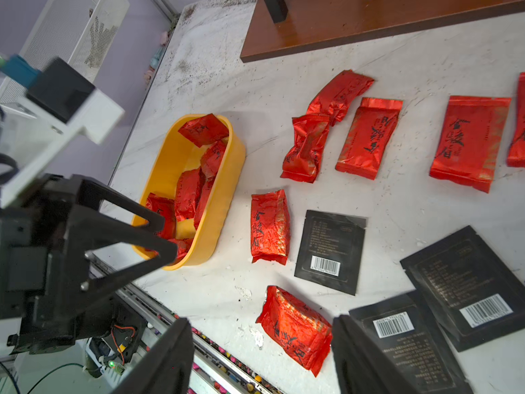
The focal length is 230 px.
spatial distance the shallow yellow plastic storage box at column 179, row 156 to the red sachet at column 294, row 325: 35.0 cm
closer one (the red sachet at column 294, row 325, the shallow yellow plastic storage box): the red sachet
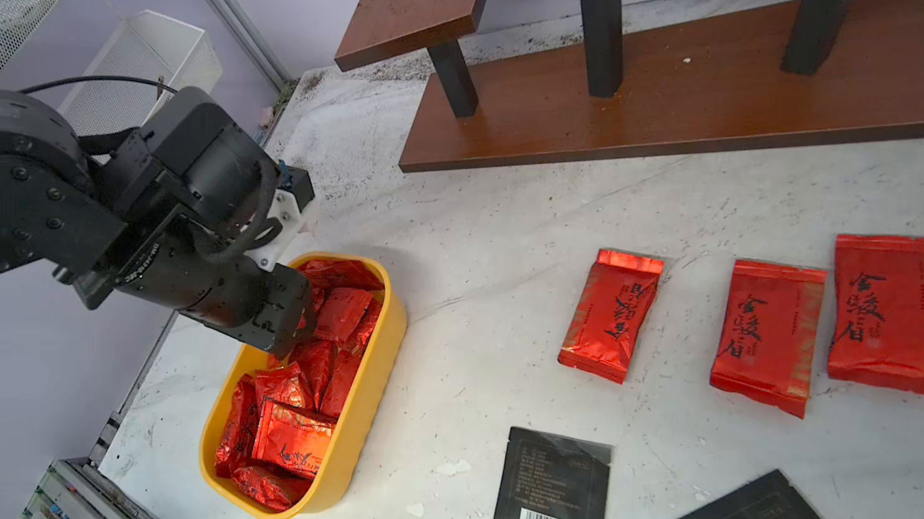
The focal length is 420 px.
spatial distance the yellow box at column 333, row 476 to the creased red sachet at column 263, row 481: 7.0 cm
